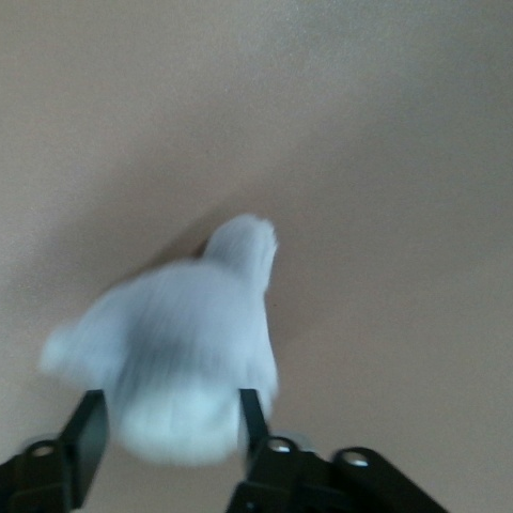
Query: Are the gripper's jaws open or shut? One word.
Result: Open
Query: Does the hand's line of travel pass the white plush at 174,359 at a distance of 0.73 cm or less?
Result: No.
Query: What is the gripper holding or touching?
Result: A soft-looking white object is between the gripper's jaws.
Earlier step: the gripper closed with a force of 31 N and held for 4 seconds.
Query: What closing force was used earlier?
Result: The gripper closed with a force of 31 N.
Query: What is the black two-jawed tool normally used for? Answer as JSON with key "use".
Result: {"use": "gripping and picking up objects"}
